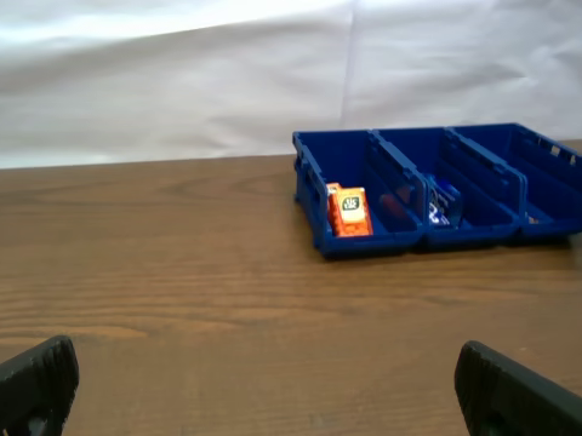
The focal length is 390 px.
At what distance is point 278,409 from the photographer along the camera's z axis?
0.262 meters

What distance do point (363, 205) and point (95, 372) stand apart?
0.932 ft

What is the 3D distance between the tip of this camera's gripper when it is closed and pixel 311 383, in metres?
0.203

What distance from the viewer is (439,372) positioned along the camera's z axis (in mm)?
295

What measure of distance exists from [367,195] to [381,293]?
0.163 m

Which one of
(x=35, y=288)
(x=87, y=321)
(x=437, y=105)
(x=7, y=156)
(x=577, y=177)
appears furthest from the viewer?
(x=437, y=105)

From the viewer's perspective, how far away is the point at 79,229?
1.401 feet

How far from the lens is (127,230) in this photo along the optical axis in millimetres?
429

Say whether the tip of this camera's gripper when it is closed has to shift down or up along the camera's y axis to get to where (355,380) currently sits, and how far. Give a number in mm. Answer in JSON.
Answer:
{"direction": "down", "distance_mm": 81}

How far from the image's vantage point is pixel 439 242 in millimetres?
401

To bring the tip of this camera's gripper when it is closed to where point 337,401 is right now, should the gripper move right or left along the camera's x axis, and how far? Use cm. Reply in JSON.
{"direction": "right", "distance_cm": 3.9}

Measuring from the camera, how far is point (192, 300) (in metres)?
0.343

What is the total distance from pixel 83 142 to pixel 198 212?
236mm

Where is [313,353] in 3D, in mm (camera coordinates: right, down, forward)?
(17, 104, 303)

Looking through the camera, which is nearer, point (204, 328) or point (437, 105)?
point (204, 328)

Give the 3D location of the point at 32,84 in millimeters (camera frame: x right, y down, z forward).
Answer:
(-351, -182, 502)

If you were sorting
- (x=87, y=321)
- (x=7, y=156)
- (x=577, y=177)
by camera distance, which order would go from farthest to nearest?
(x=7, y=156), (x=577, y=177), (x=87, y=321)

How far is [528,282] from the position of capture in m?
0.386

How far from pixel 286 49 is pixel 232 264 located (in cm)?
32.4

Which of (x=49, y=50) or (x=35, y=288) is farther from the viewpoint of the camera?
(x=49, y=50)

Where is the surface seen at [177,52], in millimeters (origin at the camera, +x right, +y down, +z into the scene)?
(-153, -223, 518)

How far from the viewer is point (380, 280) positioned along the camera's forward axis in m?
0.379

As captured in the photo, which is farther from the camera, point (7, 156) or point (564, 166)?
point (7, 156)

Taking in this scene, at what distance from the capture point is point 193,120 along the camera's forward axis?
569 millimetres

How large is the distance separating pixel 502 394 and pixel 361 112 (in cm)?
57.5

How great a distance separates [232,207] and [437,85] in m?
0.373

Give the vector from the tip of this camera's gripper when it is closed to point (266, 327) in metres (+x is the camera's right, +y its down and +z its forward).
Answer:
(-0.013, 0.054, 0.226)
